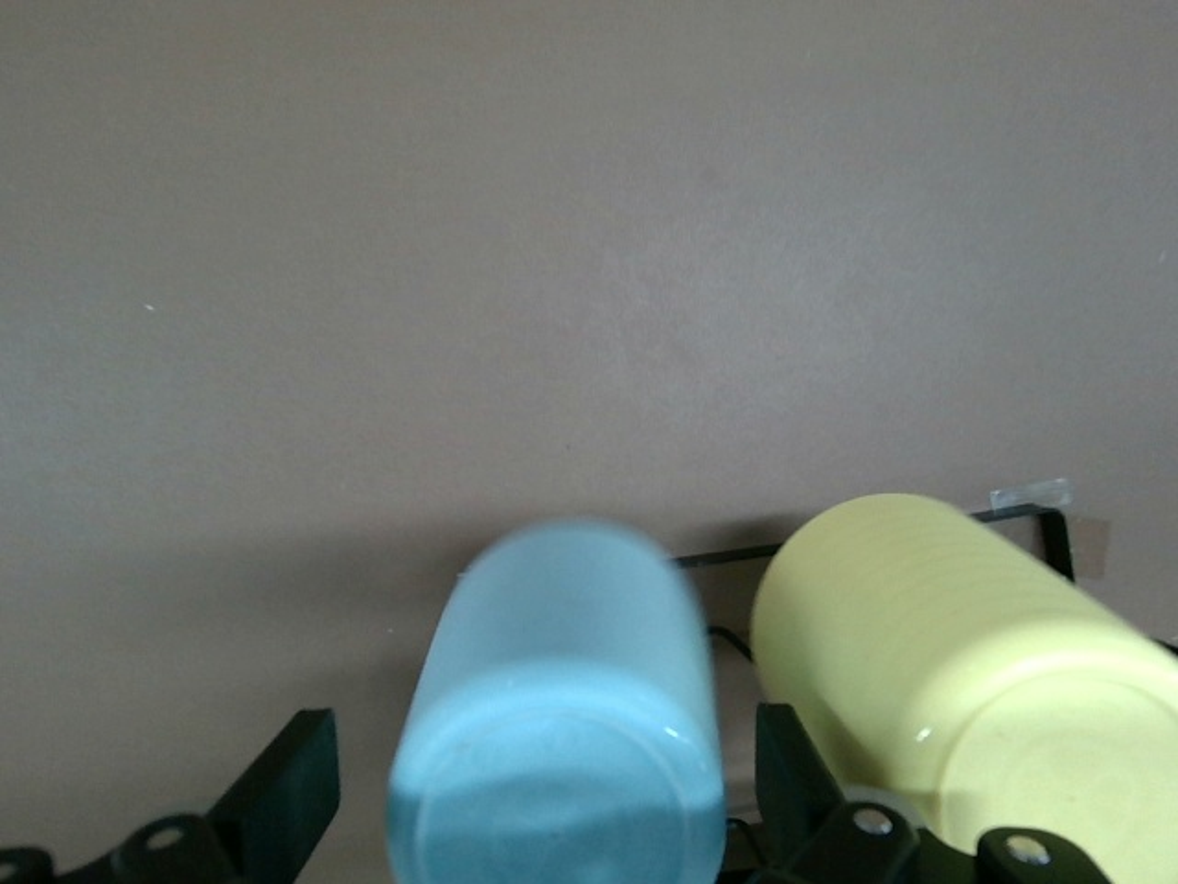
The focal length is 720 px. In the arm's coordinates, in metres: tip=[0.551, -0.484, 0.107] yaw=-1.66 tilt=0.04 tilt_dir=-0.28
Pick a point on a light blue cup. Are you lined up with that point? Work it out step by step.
Light blue cup: pixel (554, 709)
Where the gripper would land: (550, 719)
Error right in the image ≈ 0.003 m
Error up in the image ≈ 0.018 m
Image right, in the arm's axes = (cos(yaw), sin(yaw)) = (cos(-1.66), sin(-1.66)) = (-0.089, -0.996)
Image up, in the arm's axes = (-sin(yaw), cos(yaw)) = (0.996, -0.089)
Move = error right · image right + error up · image up = 0.003 · (-0.089, -0.996) + 0.018 · (0.996, -0.089) = (0.018, -0.005) m
New position = tip + move = (0.551, -0.484) + (0.018, -0.005) = (0.569, -0.489) m
Distance to move = √(0.018² + (-0.005)²) = 0.019 m
Lined up (within 0.02 m)? 0.019 < 0.02, so yes
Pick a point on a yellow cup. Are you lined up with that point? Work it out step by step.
Yellow cup: pixel (959, 665)
Where the gripper would land: (550, 719)
Error right in the image ≈ 0.076 m
Error up in the image ≈ 0.025 m
Image right, in the arm's axes = (cos(yaw), sin(yaw)) = (cos(-1.66), sin(-1.66)) = (-0.089, -0.996)
Image up, in the arm's axes = (-sin(yaw), cos(yaw)) = (0.996, -0.089)
Move = error right · image right + error up · image up = 0.076 · (-0.089, -0.996) + 0.025 · (0.996, -0.089) = (0.018, -0.078) m
New position = tip + move = (0.551, -0.484) + (0.018, -0.078) = (0.569, -0.562) m
Distance to move = √(0.018² + (-0.078)²) = 0.080 m
Lined up (within 0.02 m)? 0.080 ≥ 0.02, so no
